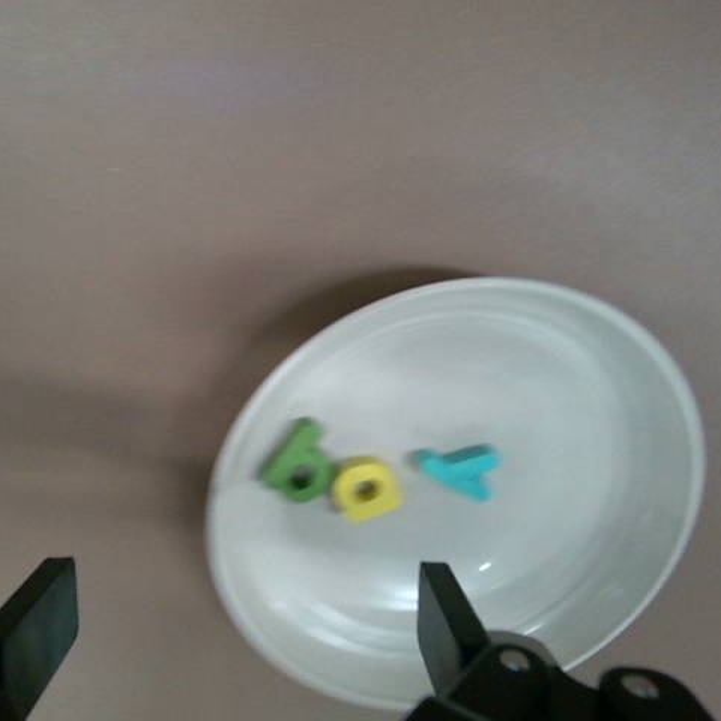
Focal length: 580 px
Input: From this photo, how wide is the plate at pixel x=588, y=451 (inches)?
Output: 7.8 in
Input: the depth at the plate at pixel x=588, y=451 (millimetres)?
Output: It's roughly 245 mm from the lens.
